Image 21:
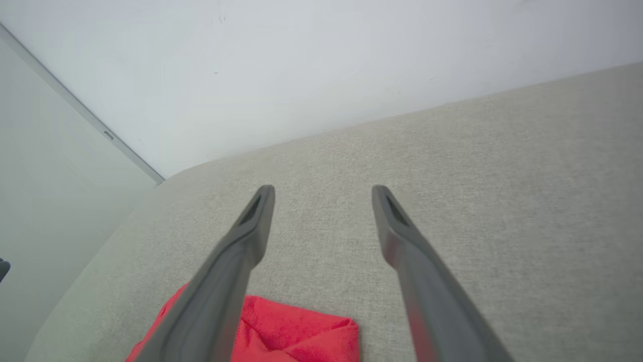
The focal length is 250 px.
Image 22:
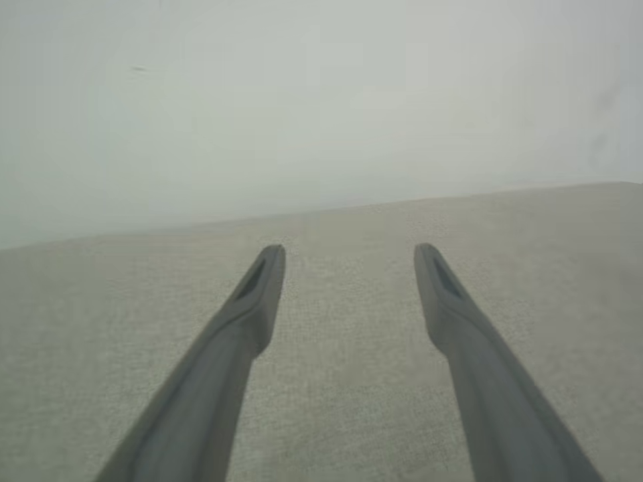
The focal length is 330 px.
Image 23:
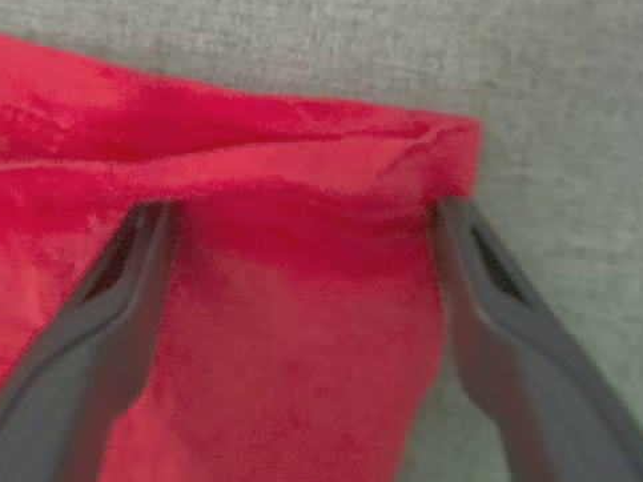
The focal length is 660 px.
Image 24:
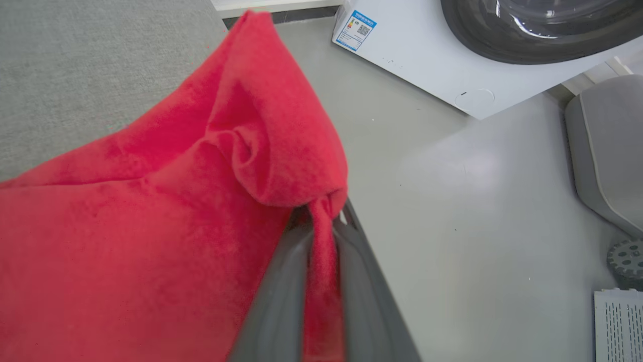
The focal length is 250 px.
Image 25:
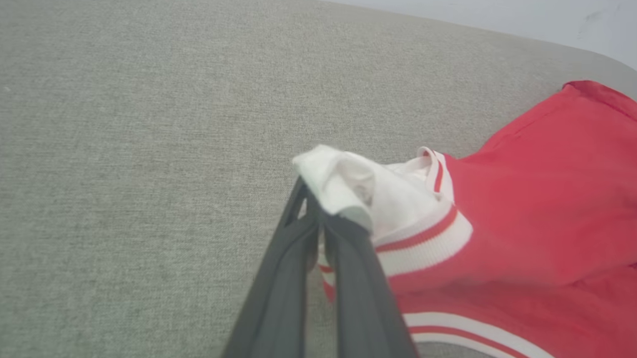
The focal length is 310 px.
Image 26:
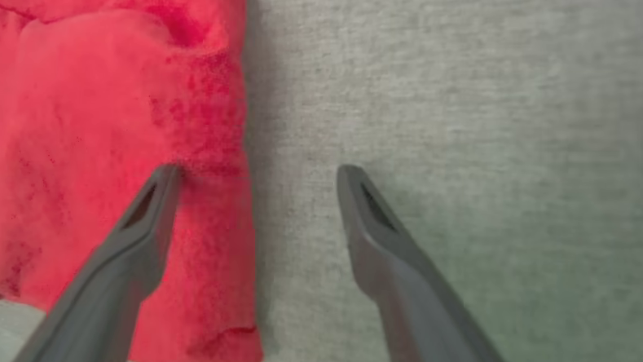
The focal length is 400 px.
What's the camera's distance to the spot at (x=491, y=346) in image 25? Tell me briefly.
17.0 centimetres.
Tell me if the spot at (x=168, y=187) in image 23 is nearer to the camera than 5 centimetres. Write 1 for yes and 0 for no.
0
